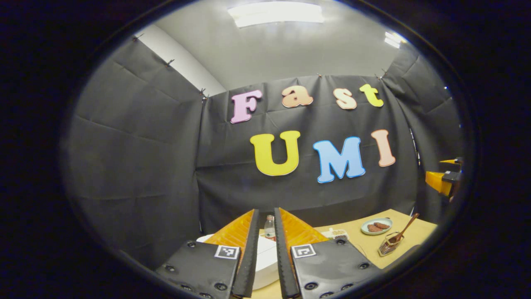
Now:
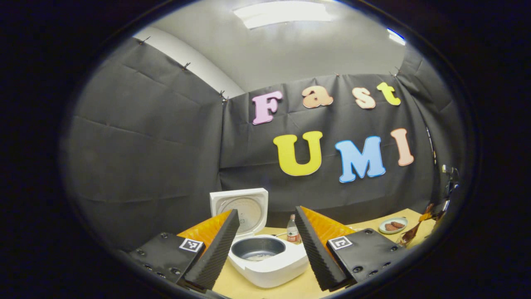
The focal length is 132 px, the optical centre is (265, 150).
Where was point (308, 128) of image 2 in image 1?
[286, 127]
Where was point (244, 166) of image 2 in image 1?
[220, 166]
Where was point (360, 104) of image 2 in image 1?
[341, 105]
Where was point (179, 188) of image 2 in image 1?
[156, 187]
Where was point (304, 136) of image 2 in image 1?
[282, 135]
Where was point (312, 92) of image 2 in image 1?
[292, 92]
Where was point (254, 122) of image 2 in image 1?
[232, 121]
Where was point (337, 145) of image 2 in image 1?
[315, 145]
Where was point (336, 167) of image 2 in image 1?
[314, 167]
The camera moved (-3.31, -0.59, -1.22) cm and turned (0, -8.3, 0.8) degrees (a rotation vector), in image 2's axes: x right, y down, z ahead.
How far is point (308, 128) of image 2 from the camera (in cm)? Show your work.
Same point in image 1: (286, 127)
Lens distortion: small
Without the rotation = (286, 127) rotated by (0, 8.3, -0.8) degrees = (306, 126)
Disparity in x = 306 - 308 = -2 px, too small to triangulate
Depth: about 91.7 cm
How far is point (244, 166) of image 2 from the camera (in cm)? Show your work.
Same point in image 1: (220, 166)
Lens distortion: small
Without the rotation = (220, 166) rotated by (0, 8.3, -0.8) degrees = (241, 166)
Disparity in x = 241 - 244 = -3 px, too small to triangulate
Depth: about 104.9 cm
